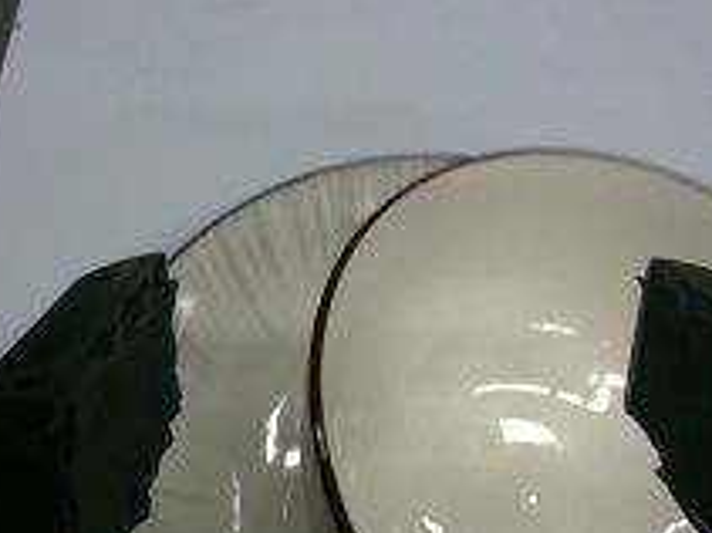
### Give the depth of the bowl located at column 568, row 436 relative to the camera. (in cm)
18.7cm

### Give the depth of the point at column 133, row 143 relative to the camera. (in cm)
22.2cm

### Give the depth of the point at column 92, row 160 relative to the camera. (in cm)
21.6cm

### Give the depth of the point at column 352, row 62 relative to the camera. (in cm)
26.0cm

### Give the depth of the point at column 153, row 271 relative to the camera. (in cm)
9.6cm

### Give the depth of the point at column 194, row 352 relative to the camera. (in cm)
16.8cm

